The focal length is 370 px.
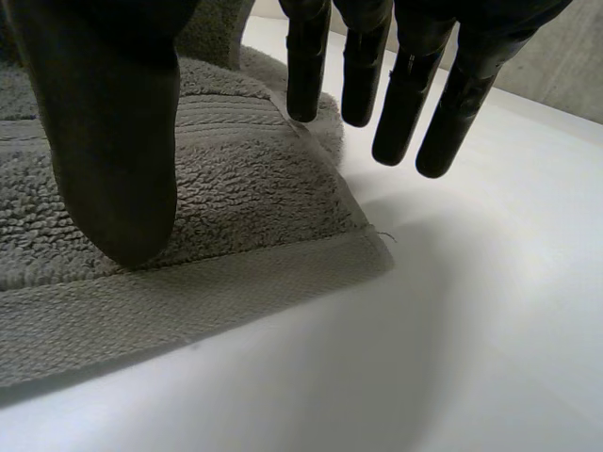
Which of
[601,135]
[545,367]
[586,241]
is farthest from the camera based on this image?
[601,135]

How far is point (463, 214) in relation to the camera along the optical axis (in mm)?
203

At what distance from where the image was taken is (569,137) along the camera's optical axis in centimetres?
39.5

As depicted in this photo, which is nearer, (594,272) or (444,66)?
(594,272)

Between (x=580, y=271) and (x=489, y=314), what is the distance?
0.075 m

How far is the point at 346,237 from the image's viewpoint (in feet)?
0.477

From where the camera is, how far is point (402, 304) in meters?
0.140

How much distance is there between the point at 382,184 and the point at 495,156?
0.431 feet

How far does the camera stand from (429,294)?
0.479 feet

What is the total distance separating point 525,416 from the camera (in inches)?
4.29

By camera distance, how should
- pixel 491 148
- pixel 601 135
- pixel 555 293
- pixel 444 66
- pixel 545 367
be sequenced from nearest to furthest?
pixel 545 367 < pixel 555 293 < pixel 491 148 < pixel 601 135 < pixel 444 66

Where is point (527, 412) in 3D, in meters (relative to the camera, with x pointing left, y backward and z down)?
(-0.068, -0.110, 0.057)

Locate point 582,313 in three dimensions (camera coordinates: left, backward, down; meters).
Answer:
(-0.118, -0.152, 0.037)

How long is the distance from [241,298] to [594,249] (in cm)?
19.6

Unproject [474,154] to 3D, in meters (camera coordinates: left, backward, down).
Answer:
(-0.136, -0.285, -0.053)

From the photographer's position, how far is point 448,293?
0.148 meters

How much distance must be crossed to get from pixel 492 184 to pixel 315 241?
0.163 meters

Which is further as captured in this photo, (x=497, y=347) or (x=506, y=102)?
(x=506, y=102)

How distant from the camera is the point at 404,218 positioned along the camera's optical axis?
0.189 metres

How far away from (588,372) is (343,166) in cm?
15.1

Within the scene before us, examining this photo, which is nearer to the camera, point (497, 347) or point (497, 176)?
point (497, 347)

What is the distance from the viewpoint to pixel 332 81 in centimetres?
41.9

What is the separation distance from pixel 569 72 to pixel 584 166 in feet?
0.963
